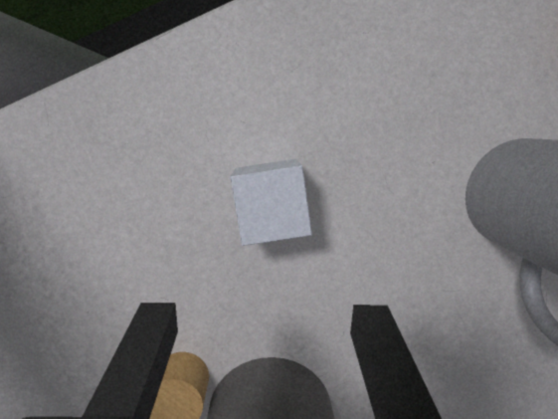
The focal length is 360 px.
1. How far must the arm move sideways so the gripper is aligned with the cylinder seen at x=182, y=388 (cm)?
4.8 centimeters left, roughly.
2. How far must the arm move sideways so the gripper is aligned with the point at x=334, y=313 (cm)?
4.3 centimeters right, roughly.
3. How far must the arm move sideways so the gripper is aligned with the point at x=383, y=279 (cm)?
7.3 centimeters right, roughly.
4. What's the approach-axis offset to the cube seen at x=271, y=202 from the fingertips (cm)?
Roughly 7.4 centimeters ahead of the tips.
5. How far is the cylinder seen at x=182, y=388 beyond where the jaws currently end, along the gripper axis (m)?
0.064 meters in the pointing direction.
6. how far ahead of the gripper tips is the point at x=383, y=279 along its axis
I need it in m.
It's 0.100 meters.
